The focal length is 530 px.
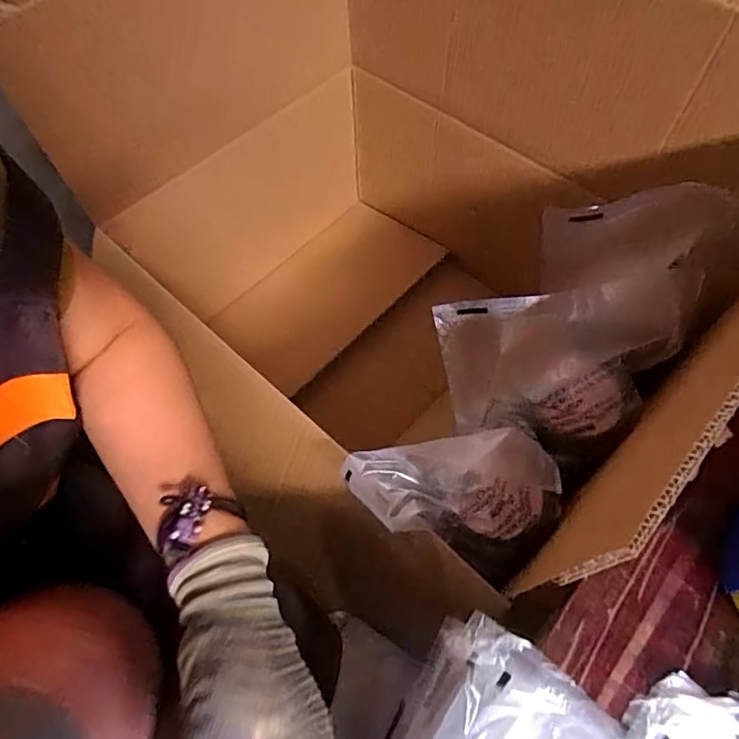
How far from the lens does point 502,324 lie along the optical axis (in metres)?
0.483

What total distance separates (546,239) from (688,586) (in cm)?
65.1

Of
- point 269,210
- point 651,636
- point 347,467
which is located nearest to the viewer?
point 651,636

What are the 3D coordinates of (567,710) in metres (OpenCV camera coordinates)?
(0.109, 0.187, 0.289)

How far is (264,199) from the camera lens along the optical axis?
119.5cm

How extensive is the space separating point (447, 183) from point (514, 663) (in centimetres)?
76.4

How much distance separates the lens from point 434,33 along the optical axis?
78.4 cm

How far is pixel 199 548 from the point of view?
0.279 metres

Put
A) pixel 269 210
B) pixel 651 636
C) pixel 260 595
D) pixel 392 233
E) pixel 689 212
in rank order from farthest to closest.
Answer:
pixel 269 210, pixel 392 233, pixel 689 212, pixel 651 636, pixel 260 595

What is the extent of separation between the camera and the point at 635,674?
0.989 ft

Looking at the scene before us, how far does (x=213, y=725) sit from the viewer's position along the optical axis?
216mm

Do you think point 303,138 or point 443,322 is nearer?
point 443,322

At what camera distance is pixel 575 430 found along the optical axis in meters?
0.542

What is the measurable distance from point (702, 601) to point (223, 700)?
0.283 m

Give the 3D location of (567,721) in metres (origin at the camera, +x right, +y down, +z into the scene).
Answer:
(0.108, 0.191, 0.286)

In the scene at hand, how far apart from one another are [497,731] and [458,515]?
0.690ft

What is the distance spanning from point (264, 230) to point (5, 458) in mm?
951

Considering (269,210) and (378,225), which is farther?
(269,210)

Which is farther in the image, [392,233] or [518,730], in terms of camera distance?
[392,233]

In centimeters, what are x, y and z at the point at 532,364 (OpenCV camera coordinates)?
(15.6, -0.5, 50.5)

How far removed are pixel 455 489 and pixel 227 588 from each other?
0.267 m

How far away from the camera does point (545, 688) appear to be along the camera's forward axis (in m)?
0.296

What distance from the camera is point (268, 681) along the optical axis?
24.1 cm
